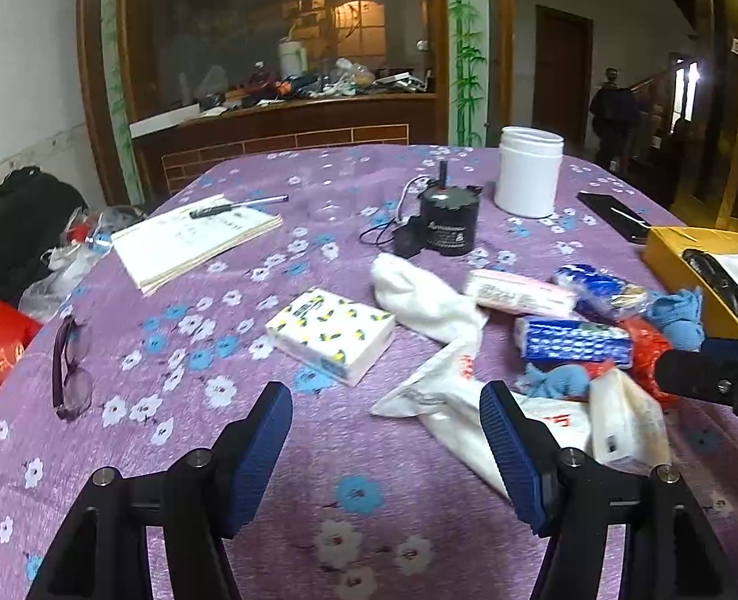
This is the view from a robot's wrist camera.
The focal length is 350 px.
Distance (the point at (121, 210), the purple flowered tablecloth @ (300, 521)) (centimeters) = 133
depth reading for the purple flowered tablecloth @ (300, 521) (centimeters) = 14
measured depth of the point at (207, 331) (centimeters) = 26
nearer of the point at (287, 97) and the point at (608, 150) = point at (287, 97)
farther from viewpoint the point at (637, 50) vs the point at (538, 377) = point at (637, 50)
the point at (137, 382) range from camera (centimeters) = 22
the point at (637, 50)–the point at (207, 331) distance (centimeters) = 587
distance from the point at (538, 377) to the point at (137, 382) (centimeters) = 27
